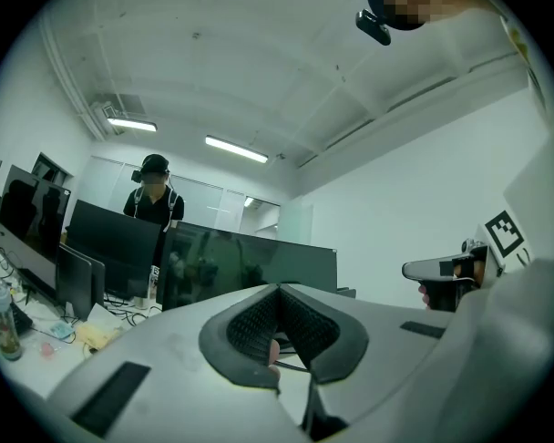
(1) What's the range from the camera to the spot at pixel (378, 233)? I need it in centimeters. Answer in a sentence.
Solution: The depth is 139 cm.
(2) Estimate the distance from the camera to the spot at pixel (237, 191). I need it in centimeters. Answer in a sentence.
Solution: The camera is 290 cm from the spot at pixel (237, 191).
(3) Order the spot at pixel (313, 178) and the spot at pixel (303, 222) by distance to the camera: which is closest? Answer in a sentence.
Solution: That would be the spot at pixel (303, 222).
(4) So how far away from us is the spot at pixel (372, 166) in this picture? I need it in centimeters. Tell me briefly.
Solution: Around 161 cm.
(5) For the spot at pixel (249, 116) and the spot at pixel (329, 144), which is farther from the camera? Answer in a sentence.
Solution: The spot at pixel (329, 144), it's more distant.
